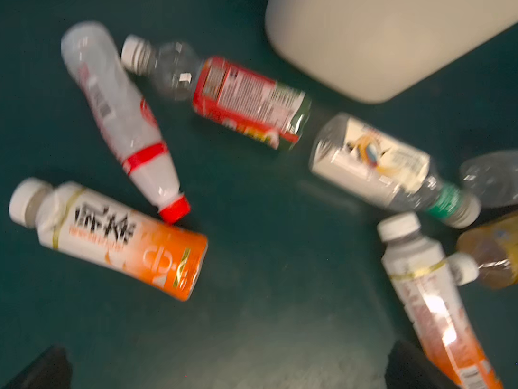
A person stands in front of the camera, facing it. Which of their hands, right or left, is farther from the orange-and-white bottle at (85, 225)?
left
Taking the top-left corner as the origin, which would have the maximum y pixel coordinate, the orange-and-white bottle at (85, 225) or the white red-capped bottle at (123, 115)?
the orange-and-white bottle
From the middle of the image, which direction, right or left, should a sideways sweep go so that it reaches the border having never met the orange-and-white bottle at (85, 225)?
right
